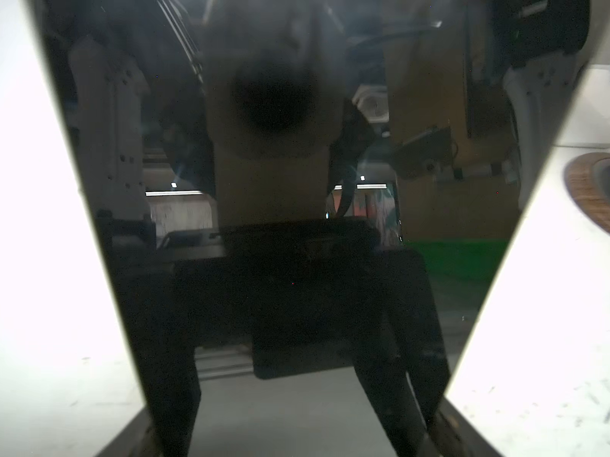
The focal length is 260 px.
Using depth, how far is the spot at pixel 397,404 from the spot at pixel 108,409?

Best guess: 0.135 m.

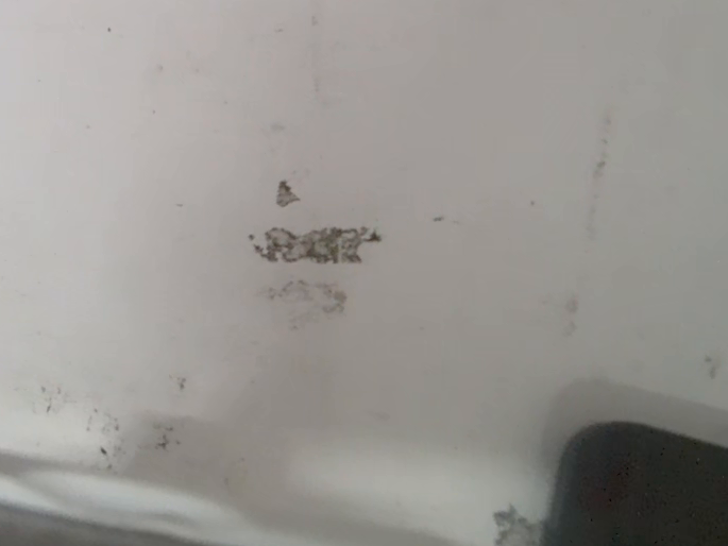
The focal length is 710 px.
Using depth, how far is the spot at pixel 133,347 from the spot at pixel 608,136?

Best guess: 0.131 m.

